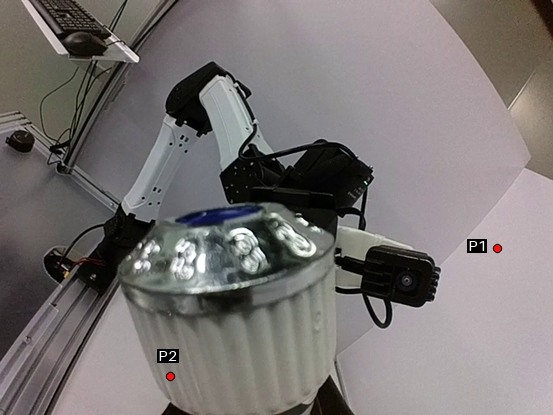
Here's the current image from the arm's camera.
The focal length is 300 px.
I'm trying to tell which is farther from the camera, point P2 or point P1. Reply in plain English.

Between point P2 and point P1, the more distant from the lens is point P1.

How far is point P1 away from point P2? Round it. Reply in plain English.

The distance from point P1 to point P2 is 98 centimeters.

